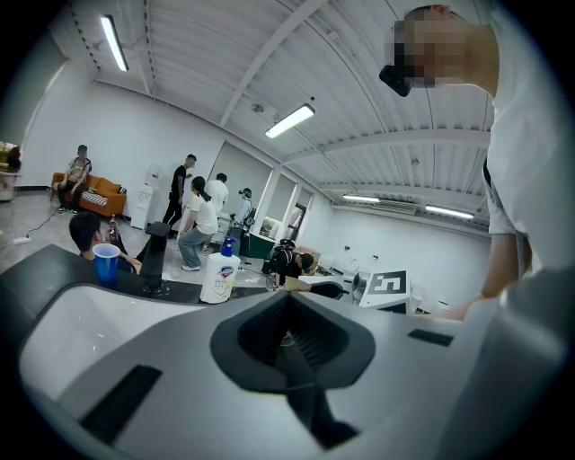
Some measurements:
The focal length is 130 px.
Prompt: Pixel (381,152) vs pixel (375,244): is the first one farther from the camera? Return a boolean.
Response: false

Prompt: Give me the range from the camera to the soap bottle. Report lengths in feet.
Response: 1.1 feet

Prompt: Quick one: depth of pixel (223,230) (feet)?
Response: 9.2 feet

